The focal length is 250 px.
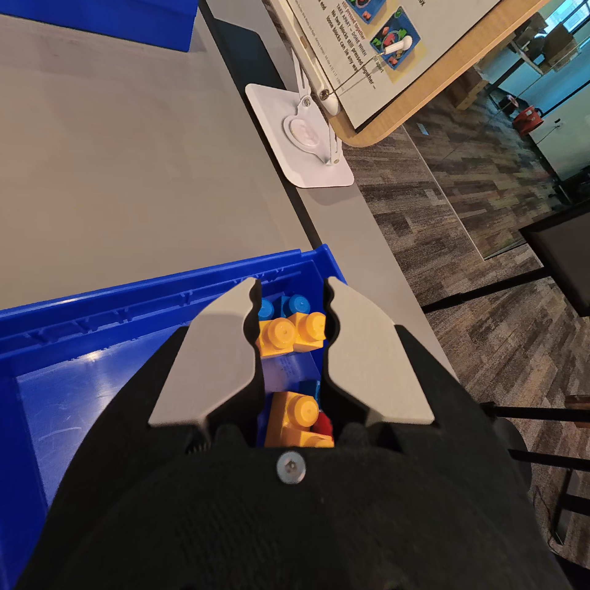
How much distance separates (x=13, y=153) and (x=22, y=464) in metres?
0.289

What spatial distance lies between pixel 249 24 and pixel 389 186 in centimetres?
170.2

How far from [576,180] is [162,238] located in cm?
684.7

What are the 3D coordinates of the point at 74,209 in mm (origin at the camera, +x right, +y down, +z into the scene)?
(-230, -89, 258)

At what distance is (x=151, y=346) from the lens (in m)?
0.245

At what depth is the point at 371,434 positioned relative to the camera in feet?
0.212

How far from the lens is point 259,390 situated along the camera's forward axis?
7.8 cm

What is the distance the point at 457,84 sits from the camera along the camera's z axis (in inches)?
138.39

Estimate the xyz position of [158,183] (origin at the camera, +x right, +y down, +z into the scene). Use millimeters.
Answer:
(-171, -139, 310)

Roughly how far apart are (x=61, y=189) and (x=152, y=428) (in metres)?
0.321

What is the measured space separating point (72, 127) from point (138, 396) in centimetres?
37.5

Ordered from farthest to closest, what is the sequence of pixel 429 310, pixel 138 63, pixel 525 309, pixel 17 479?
pixel 525 309 → pixel 429 310 → pixel 138 63 → pixel 17 479

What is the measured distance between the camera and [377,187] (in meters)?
1.882

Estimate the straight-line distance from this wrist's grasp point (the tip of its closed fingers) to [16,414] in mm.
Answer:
233

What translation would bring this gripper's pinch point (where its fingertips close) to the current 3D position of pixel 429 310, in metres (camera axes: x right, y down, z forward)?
(0.457, 0.060, 0.696)

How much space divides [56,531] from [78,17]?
54.2 cm

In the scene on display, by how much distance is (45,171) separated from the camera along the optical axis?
257 mm

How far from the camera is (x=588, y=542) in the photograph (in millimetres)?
1553

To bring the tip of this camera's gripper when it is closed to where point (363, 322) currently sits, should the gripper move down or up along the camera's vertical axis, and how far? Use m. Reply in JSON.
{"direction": "down", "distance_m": 0.017}

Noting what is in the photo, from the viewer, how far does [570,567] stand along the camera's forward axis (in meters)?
0.591

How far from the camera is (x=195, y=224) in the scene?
31.4cm

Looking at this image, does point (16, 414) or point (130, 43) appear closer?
point (16, 414)

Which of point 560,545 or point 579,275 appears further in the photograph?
point 560,545

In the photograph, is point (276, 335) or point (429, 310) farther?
point (429, 310)

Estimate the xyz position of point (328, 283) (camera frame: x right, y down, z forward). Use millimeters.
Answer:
(17, -6, 122)

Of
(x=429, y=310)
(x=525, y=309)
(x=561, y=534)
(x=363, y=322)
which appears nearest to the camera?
(x=363, y=322)

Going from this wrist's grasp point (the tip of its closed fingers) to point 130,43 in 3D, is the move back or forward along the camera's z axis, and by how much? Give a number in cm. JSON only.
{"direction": "forward", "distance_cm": 21.9}
